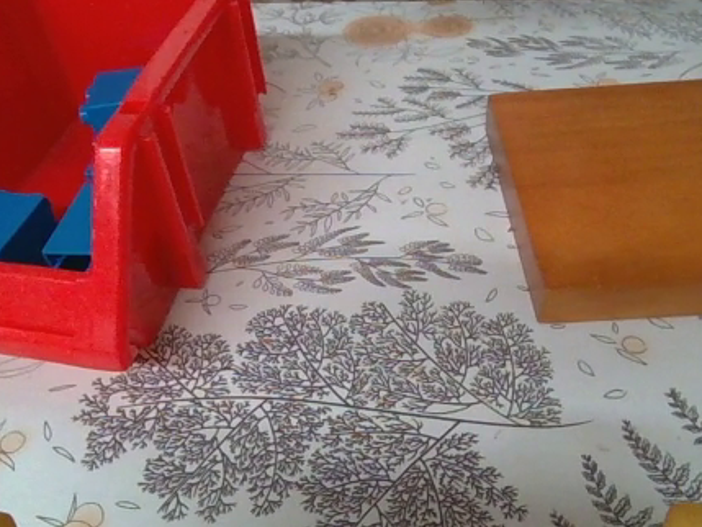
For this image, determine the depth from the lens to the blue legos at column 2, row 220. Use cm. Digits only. 22.8
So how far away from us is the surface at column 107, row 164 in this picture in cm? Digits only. 18.0
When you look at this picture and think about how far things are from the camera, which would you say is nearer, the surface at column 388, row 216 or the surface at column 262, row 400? surface at column 262, row 400
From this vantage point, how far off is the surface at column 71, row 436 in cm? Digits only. 20.2
